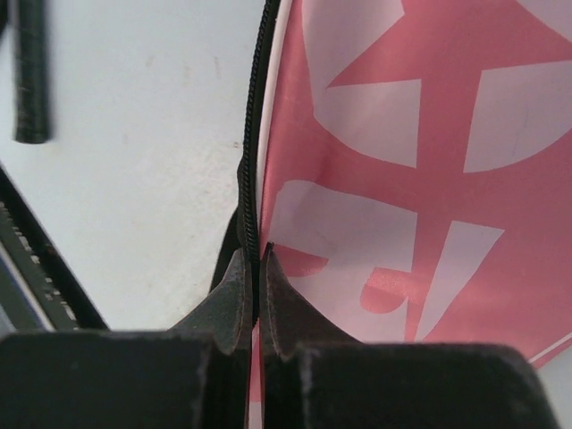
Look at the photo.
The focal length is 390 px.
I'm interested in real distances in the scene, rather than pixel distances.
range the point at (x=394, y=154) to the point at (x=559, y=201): 8.7 centimetres.
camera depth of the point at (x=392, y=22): 19.5 centimetres.
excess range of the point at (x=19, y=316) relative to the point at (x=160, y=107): 15.1 centimetres.
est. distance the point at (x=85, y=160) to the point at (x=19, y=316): 25.1 centimetres.
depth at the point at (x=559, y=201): 20.8 centimetres.
